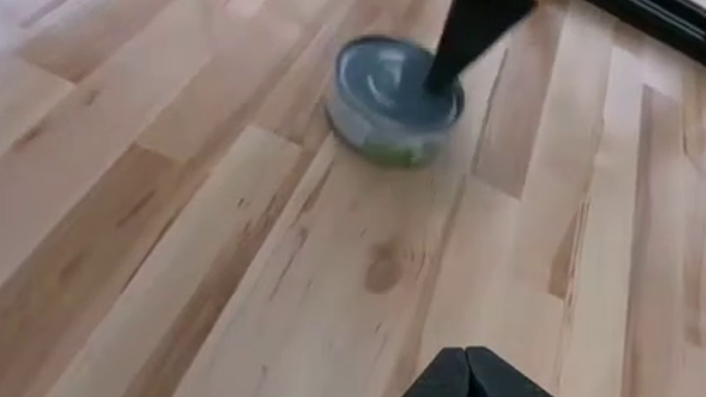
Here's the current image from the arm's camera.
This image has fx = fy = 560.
If we only count the gripper's forward direction, how far is the green-labelled tuna tin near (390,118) from the fingertips in cm? Use a full sentence.
The forward offset of the green-labelled tuna tin from the gripper's fingertips along the approach axis is 26 cm.

Calculate the gripper-frame translation, excluding approach, that aligns the gripper with the green-labelled tuna tin. Answer in cm. Use a full sentence.
To point right at the green-labelled tuna tin, I need to shift 3 cm left and 3 cm up.

